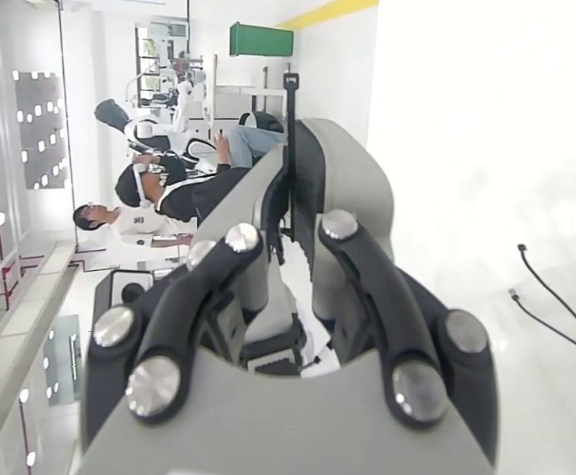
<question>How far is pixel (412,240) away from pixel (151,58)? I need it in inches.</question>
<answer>267.4 inches</answer>
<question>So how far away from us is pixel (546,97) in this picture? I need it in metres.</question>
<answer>0.248 metres</answer>
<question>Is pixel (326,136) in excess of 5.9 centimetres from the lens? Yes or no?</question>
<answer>Yes</answer>
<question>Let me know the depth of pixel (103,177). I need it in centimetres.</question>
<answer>654.1 centimetres</answer>
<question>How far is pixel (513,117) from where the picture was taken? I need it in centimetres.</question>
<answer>27.8 centimetres</answer>
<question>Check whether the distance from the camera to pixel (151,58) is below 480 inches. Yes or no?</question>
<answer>Yes</answer>
